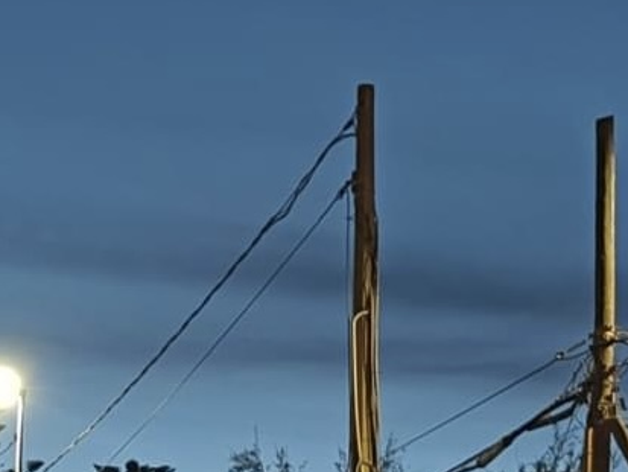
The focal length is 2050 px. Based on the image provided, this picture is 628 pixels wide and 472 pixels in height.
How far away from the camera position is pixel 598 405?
18.2 metres

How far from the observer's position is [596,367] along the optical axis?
18314 millimetres

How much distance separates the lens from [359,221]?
1741 centimetres

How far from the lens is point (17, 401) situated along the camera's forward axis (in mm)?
31342

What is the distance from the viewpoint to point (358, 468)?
1653 cm

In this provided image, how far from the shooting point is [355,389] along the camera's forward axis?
16984 mm

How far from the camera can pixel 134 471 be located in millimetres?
63305

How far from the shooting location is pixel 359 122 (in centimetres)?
1799
